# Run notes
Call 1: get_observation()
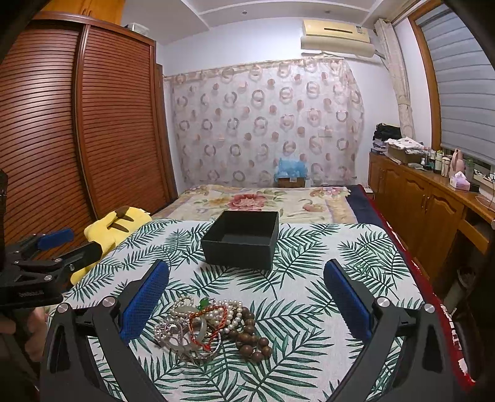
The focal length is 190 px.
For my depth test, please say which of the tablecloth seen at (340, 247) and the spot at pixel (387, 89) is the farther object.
spot at pixel (387, 89)
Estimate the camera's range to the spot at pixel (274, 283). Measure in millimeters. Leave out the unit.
298
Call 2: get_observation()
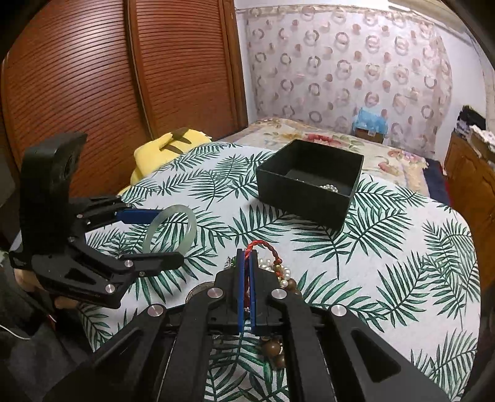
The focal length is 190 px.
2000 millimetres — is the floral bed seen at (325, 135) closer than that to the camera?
yes
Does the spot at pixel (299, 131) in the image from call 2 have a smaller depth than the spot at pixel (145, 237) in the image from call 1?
no
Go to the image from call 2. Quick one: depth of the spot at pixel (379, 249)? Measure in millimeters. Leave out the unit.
189
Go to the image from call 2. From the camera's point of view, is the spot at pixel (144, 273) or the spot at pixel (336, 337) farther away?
spot at pixel (144, 273)
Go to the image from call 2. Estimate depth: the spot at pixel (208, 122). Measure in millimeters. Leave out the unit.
1150
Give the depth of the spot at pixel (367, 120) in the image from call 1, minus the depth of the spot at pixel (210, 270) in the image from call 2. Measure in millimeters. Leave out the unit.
1509
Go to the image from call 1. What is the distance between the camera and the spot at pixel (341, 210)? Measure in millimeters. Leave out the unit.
1108
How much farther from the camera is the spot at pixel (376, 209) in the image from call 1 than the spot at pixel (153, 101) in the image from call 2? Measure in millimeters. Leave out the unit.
262
